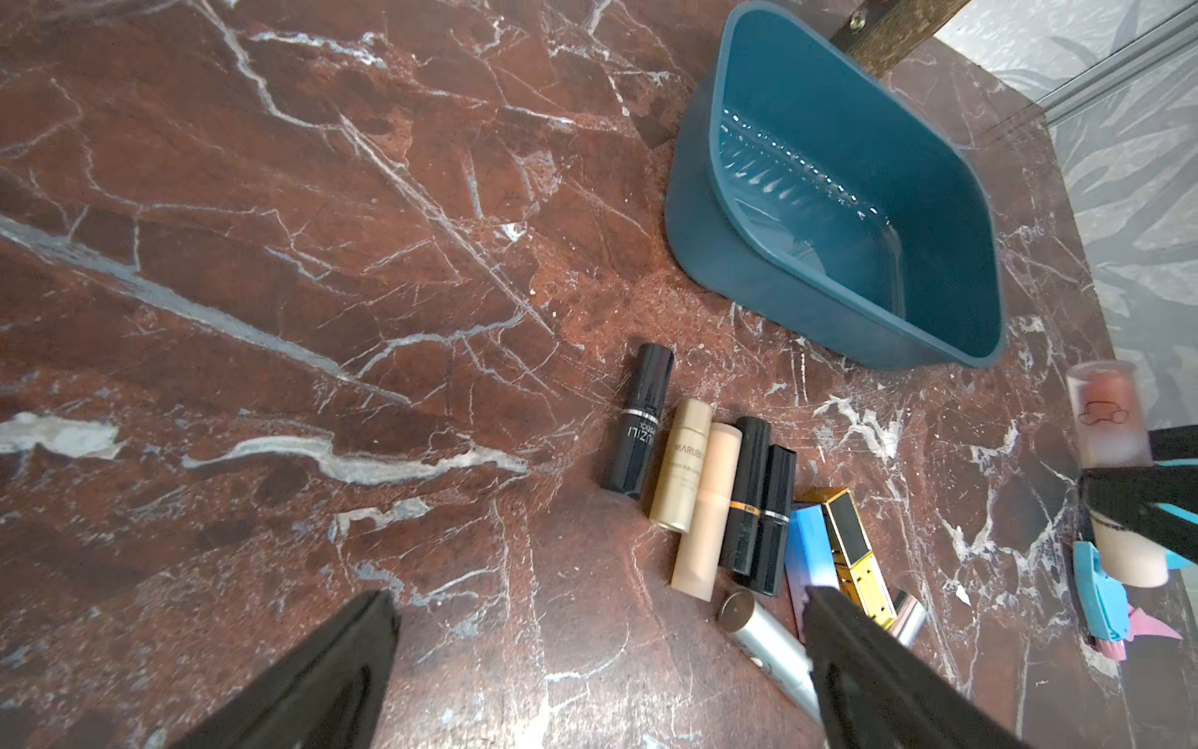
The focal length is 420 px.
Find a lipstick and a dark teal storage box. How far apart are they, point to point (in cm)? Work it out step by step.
Lipstick: at (655, 357), depth ≈ 22.2 cm
Dark teal storage box: at (830, 211), depth ≈ 33.5 cm
Gap across the image ≈ 19.2 cm
Depth gap = 33.5 − 22.2 = 11.3 cm
Total distance = √(gap across the image² + depth gap²) = √(19.2² + 11.3²) = 22.3 cm
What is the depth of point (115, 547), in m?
0.140
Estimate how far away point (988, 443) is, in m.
0.360
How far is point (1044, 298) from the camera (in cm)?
46.7
